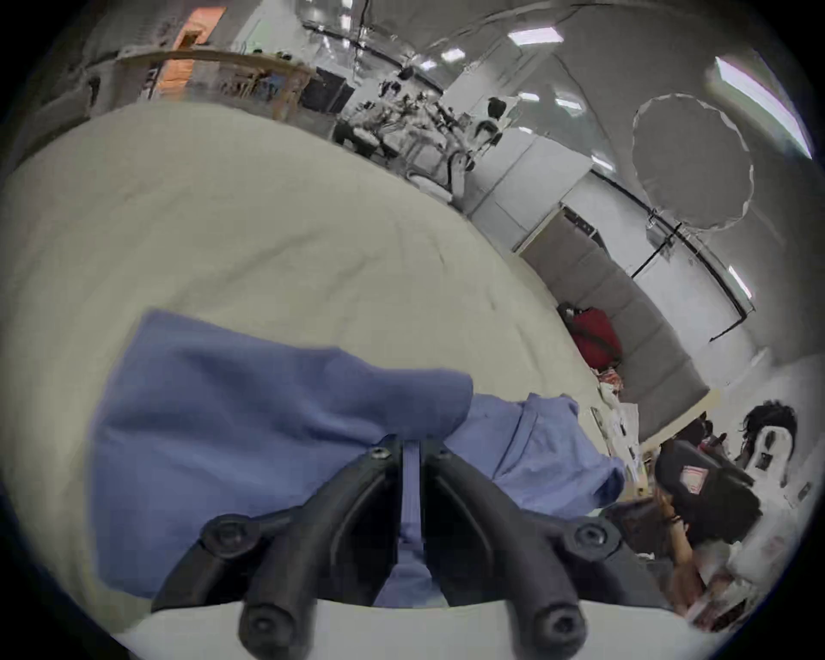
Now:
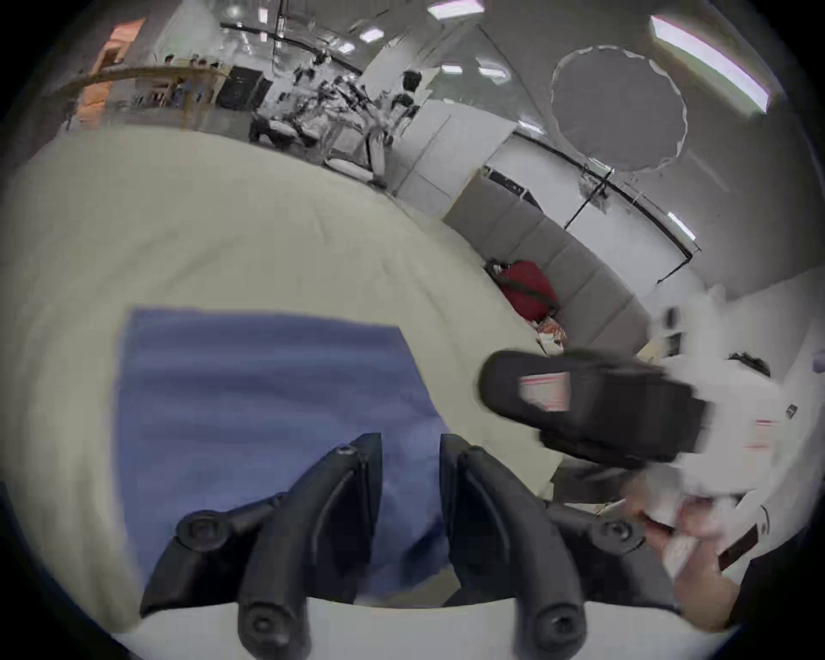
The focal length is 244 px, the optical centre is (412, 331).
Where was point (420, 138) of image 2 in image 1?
[498, 165]
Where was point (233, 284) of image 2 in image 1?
[384, 300]
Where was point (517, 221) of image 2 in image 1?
[593, 268]
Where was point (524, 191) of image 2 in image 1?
[593, 231]
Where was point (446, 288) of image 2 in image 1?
[533, 328]
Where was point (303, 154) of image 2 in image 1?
[384, 165]
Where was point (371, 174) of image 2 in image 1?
[451, 196]
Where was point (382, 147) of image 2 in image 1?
[463, 170]
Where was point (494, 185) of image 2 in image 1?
[569, 224]
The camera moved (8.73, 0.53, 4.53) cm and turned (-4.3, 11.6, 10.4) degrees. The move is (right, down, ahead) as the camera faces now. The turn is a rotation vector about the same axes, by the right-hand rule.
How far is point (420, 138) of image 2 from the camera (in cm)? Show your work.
In image 1: (498, 165)
Lens distortion: too large to triangulate
Estimated depth ≈ 276.5 cm
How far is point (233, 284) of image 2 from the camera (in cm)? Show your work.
In image 1: (384, 300)
Lens distortion: too large to triangulate
Estimated depth ≈ 19.2 cm
